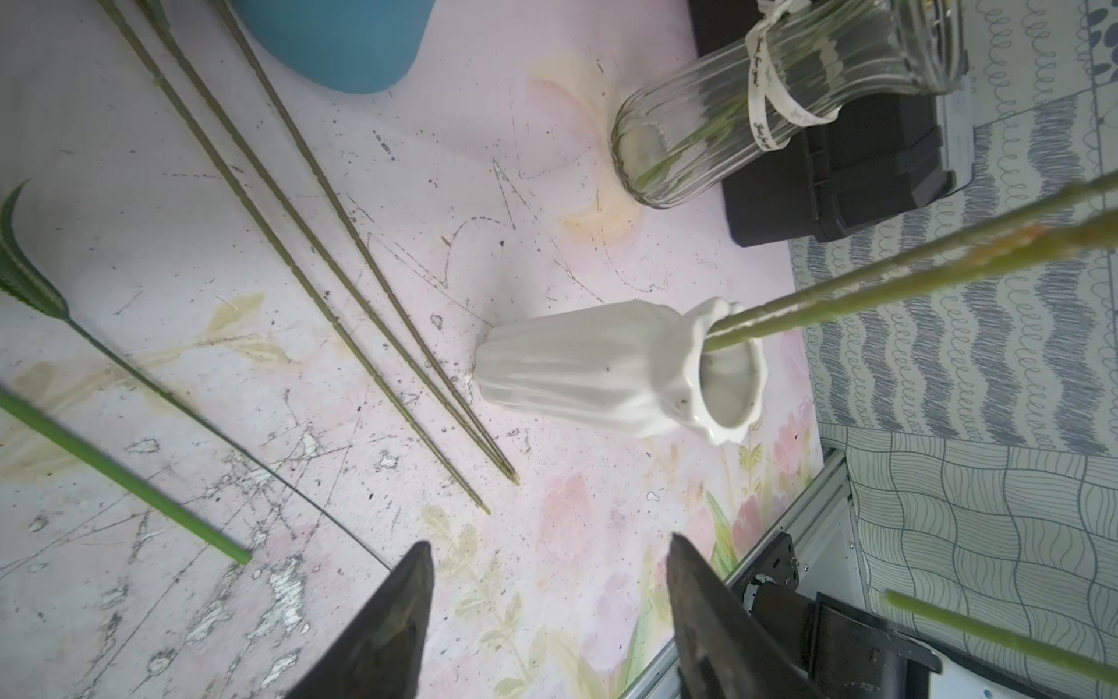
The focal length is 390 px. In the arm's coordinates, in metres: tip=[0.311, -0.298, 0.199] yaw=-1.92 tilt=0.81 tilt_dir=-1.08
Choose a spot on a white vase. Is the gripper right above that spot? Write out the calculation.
White vase: pixel (611, 367)
Going straight down, the gripper lands at: (384, 454)
Gap right in the image ≈ 0.056 m
Gap up in the image ≈ 0.047 m
Image right, in the arm's axes = (cos(yaw), sin(yaw)) = (cos(-1.92), sin(-1.92)) = (-0.342, -0.940)
Image up, in the arm's axes = (-sin(yaw), cos(yaw)) = (0.940, -0.342)
Move = gap right * image right + gap up * image up = 0.056 * (-0.342, -0.940) + 0.047 * (0.940, -0.342) = (0.025, -0.069) m
New position = tip + move = (0.311, -0.298) + (0.025, -0.069) = (0.336, -0.367) m
Distance to move = sqrt(0.025^2 + (-0.069)^2) = 0.073 m
Lined up (within 0.02 m)? 0.073 >= 0.02, so no
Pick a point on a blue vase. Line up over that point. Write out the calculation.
Blue vase: pixel (347, 45)
Going straight down, the gripper lands at: (384, 454)
Gap right in the image ≈ -0.037 m
Gap up in the image ≈ 0.203 m
Image right, in the arm's axes = (cos(yaw), sin(yaw)) = (cos(-1.92), sin(-1.92)) = (-0.342, -0.940)
Image up, in the arm's axes = (-sin(yaw), cos(yaw)) = (0.940, -0.342)
Move = gap right * image right + gap up * image up = -0.037 * (-0.342, -0.940) + 0.203 * (0.940, -0.342) = (0.203, -0.035) m
New position = tip + move = (0.311, -0.298) + (0.203, -0.035) = (0.514, -0.333) m
Distance to move = sqrt(0.203^2 + (-0.035)^2) = 0.206 m
Lined up before moving (within 0.02 m)? 0.206 >= 0.02, so no
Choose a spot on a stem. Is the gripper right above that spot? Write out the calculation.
Stem: pixel (87, 457)
Going straight down, the gripper lands at: (384, 454)
Gap right in the image ≈ -0.125 m
Gap up in the image ≈ 0.012 m
Image right, in the arm's axes = (cos(yaw), sin(yaw)) = (cos(-1.92), sin(-1.92)) = (-0.342, -0.940)
Image up, in the arm's axes = (-sin(yaw), cos(yaw)) = (0.940, -0.342)
Move = gap right * image right + gap up * image up = -0.125 * (-0.342, -0.940) + 0.012 * (0.940, -0.342) = (0.054, 0.113) m
New position = tip + move = (0.311, -0.298) + (0.054, 0.113) = (0.365, -0.185) m
Distance to move = sqrt(0.054^2 + 0.113^2) = 0.125 m
Lined up (within 0.02 m)? 0.125 >= 0.02, so no
